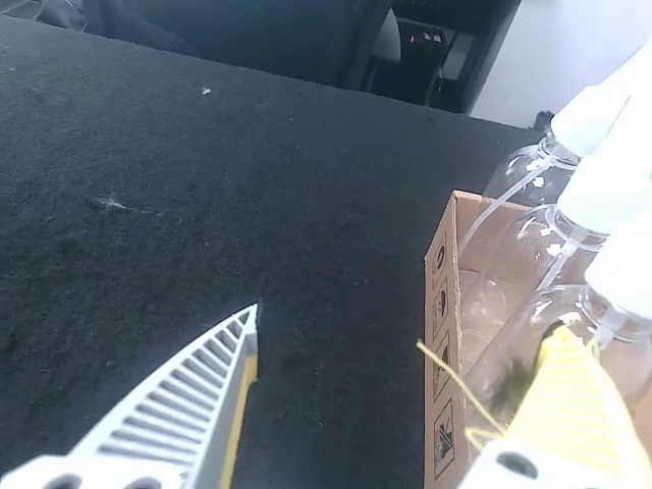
- viewer distance to the spot at x=348, y=148: 0.368 m.
- farther from lens, the spot at x=55, y=397 or the spot at x=276, y=115: The spot at x=276, y=115.
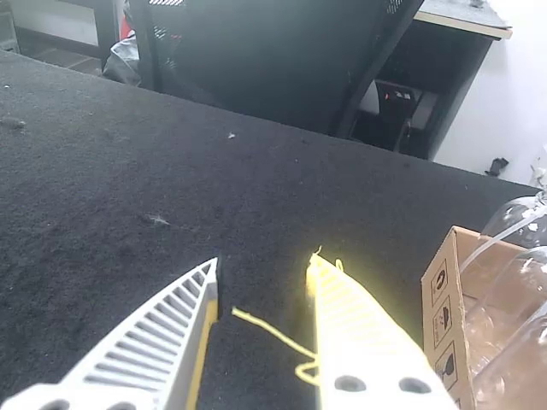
- viewer distance to the spot at x=348, y=253: 0.300 m.
- farther from lens, the spot at x=14, y=30 or the spot at x=495, y=75: The spot at x=14, y=30.
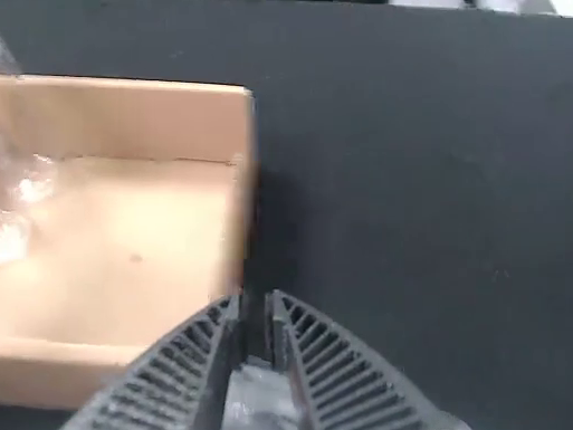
- viewer distance to the spot at x=502, y=275: 0.239 m.
- farther from lens, the spot at x=374, y=13 or the spot at x=280, y=326: The spot at x=374, y=13.
